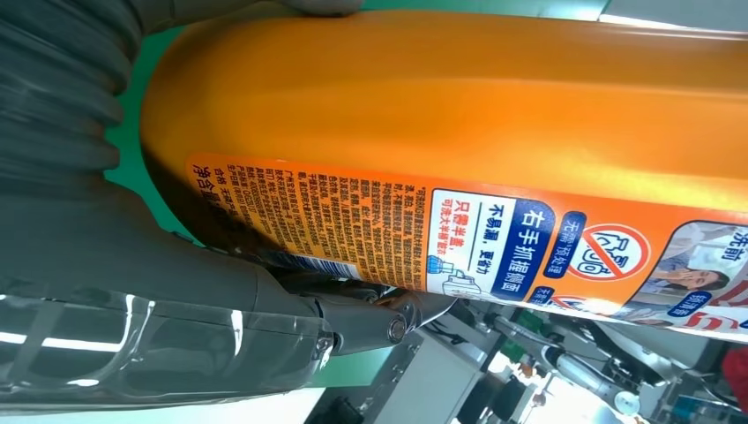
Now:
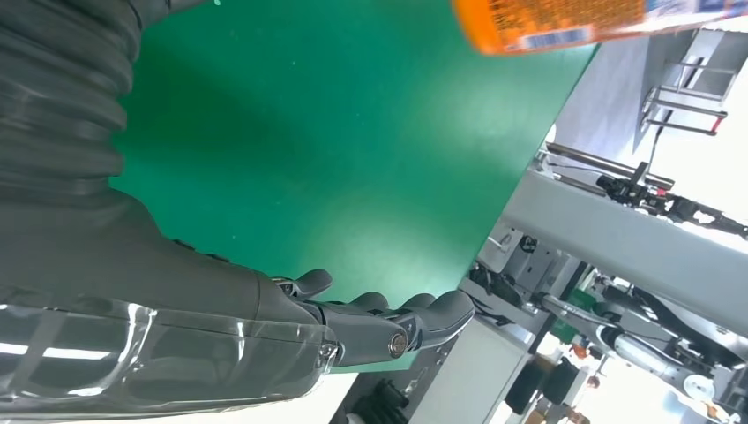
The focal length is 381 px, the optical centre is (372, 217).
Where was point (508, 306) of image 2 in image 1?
[463, 325]
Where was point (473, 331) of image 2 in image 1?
[429, 349]
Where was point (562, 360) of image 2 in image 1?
[511, 378]
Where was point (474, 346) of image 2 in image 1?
[429, 363]
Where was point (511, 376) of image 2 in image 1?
[463, 393]
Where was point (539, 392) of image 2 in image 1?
[489, 409]
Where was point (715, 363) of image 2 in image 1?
[641, 381]
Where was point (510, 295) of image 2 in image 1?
[465, 315]
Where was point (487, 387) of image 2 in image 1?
[441, 401]
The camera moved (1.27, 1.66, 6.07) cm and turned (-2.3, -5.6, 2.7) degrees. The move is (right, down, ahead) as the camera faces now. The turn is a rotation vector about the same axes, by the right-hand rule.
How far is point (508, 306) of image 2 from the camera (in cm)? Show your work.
Same point in image 1: (463, 325)
Lens distortion: small
With the camera's turn undone = (463, 325) rotated by (2.3, 5.6, -2.7) degrees = (507, 306)
Shift in x = 507 − 508 = -1 px, too small to triangulate
Depth ≈ 221.3 cm
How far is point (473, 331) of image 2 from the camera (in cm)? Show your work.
Same point in image 1: (429, 349)
Lens distortion: small
With the camera's turn undone = (429, 349) rotated by (2.3, 5.6, -2.7) degrees = (473, 331)
Shift in x = 473 − 473 = 0 px, too small to triangulate
Depth ≈ 227.2 cm
